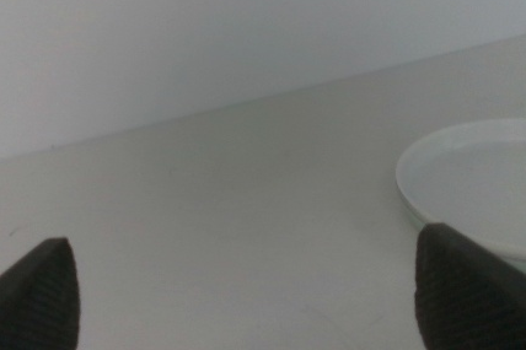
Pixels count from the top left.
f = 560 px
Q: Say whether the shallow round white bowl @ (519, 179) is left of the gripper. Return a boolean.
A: false
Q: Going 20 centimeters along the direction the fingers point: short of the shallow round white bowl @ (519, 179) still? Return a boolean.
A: true
